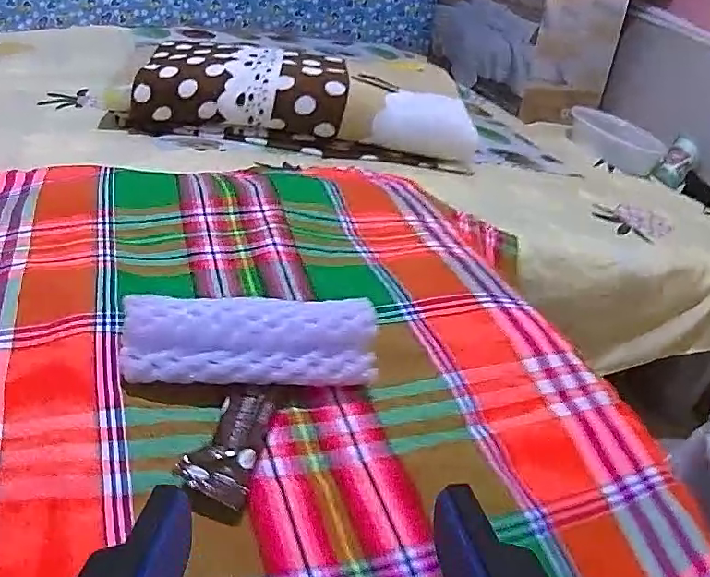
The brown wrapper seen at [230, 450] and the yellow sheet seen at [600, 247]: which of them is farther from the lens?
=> the yellow sheet
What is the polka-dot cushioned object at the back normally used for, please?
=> Resting or supporting the head
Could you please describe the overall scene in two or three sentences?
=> A gripper is reaching over a bright plaid cloth, on which lie a white foam-like netted piece and a small item in a dark brown wrapper. Behind it is a pale yellow patterned cover with a brown and white polka-dot pillow or bolster on it. A clear tub and a small container sit towards the right.
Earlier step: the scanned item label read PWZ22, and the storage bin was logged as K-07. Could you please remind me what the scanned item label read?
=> PWZ22
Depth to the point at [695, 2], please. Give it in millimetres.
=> 1105 mm
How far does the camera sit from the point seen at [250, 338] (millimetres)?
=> 228 mm
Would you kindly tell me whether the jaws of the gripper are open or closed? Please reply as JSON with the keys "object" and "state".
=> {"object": "gripper jaws", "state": "open"}
